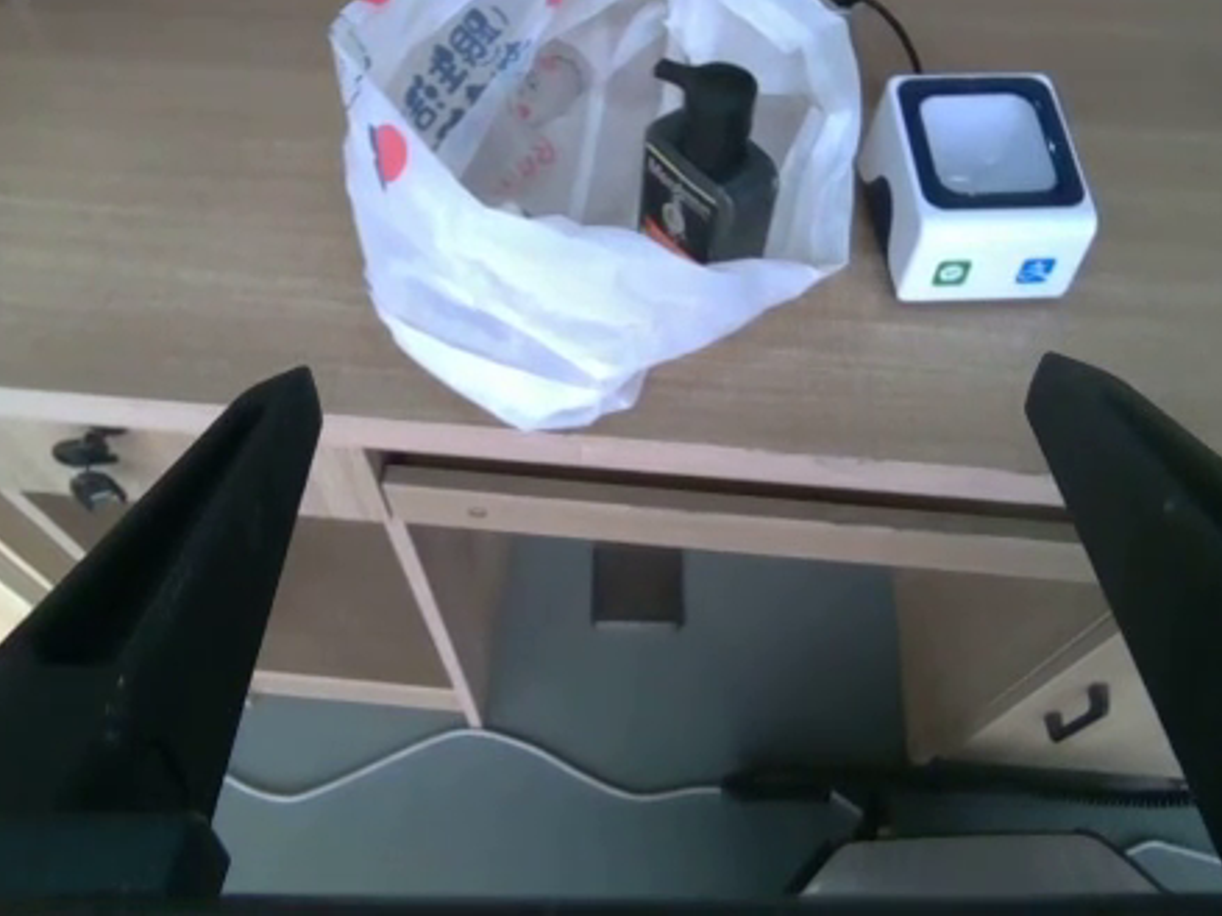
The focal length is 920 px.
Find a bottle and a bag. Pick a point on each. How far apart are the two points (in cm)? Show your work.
Bottle: pixel (711, 168), depth ≈ 40.8 cm
Bag: pixel (502, 43), depth ≈ 55.0 cm
Offset across the image ≈ 16.0 cm
Depth offset = 55.0 - 40.8 = 14.2 cm
Straight-line distance = sqrt(offset across the image^2 + depth offset^2) = sqrt(16.0^2 + 14.2^2) = 21.4 cm
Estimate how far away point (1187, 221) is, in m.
0.539
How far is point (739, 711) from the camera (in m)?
1.079
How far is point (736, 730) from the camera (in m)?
1.066
